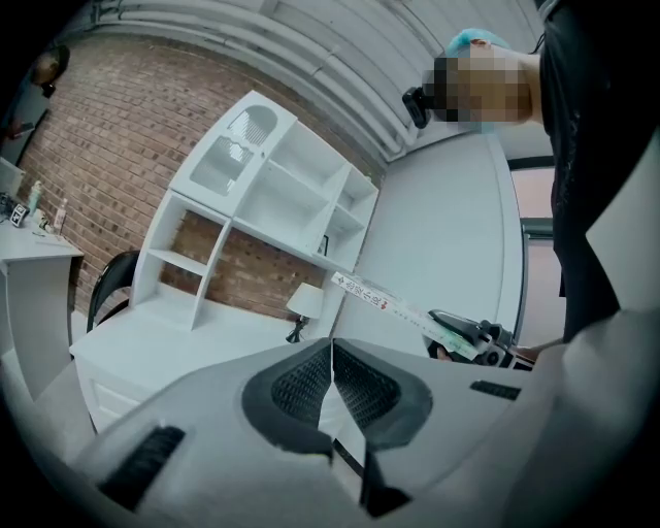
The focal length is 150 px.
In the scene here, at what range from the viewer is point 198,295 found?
1.639 ft

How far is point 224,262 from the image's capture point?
794mm

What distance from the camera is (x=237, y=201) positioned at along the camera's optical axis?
0.549m

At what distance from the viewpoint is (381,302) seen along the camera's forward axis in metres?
0.177

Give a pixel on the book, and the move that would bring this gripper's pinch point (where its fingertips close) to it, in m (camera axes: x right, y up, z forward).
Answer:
(383,303), offset (0.054, 0.006, 0.067)

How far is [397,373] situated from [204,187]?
76.3cm

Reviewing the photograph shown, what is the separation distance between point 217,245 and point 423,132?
1884 millimetres

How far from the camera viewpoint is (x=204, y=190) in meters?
0.474

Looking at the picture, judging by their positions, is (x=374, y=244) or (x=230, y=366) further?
(x=374, y=244)

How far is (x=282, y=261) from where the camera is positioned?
99.1cm

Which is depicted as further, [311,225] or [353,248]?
[353,248]

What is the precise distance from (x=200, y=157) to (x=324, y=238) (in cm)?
82.5

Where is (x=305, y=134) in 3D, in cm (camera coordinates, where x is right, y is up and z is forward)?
(-14.0, 72.7, 72.4)

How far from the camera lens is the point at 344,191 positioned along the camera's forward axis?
3.692 ft

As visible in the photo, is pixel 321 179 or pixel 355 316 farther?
pixel 355 316

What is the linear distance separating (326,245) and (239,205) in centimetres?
60.1

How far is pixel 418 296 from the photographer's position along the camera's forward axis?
0.870 m

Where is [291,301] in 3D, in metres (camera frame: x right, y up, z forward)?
(-0.223, -0.217, 0.857)
